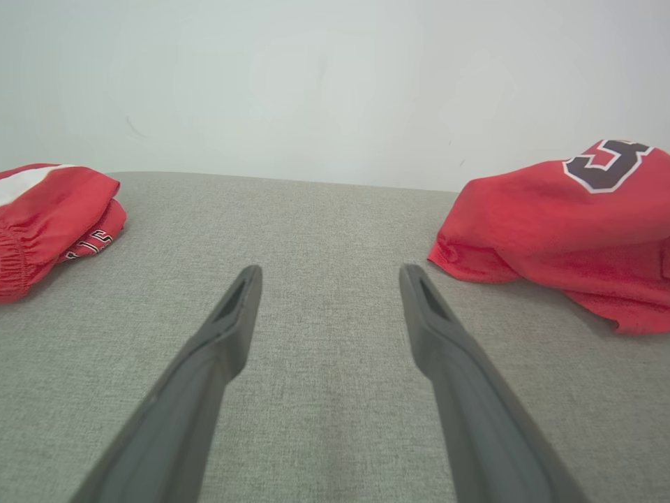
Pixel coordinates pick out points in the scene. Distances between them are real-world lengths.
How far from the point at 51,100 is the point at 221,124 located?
28.6cm

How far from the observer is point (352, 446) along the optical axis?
0.170 metres

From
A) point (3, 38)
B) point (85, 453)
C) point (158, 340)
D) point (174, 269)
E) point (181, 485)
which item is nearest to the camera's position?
point (181, 485)

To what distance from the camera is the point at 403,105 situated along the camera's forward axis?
1.929 feet

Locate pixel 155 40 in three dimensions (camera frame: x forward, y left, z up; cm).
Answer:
(51.6, 27.9, 32.8)

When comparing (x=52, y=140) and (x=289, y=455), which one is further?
(x=52, y=140)

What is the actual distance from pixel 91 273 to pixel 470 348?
0.945 ft

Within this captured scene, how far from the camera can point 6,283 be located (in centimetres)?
21.0

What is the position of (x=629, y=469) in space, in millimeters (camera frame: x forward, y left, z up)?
(170, -159, -117)

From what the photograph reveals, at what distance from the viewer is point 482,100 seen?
1.935 ft

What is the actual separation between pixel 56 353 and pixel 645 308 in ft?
1.316

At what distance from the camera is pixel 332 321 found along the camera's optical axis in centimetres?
23.3

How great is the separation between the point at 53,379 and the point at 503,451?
0.234 meters

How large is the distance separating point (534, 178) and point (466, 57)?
41.2cm

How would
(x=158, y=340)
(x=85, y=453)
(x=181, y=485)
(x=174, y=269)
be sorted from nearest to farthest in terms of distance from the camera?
(x=181, y=485), (x=85, y=453), (x=158, y=340), (x=174, y=269)

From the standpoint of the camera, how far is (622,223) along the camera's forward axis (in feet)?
0.713

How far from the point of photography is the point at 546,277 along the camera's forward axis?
24.9 cm

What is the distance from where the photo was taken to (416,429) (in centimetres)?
17.9

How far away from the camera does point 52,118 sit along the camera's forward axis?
55.6 cm

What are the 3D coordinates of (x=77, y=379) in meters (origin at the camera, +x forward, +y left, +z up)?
(0.184, 0.150, -0.075)

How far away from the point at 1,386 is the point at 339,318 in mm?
207

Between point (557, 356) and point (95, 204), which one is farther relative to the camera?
point (95, 204)
